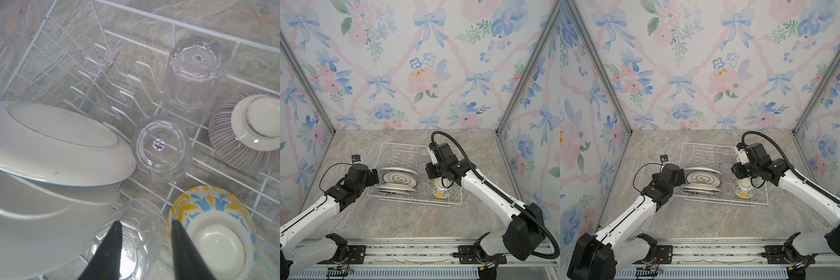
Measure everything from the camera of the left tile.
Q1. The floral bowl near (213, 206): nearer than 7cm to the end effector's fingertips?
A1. no

